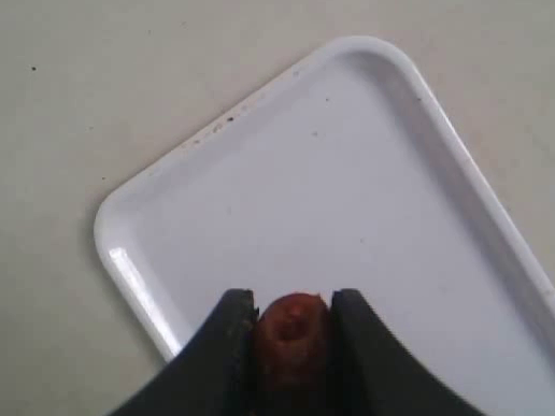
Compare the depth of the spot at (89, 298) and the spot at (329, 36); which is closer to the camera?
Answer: The spot at (329, 36)
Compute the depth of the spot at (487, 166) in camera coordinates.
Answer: ~235 millimeters
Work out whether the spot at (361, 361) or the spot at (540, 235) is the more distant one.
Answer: The spot at (540, 235)
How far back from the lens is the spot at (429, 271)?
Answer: ~254 millimeters
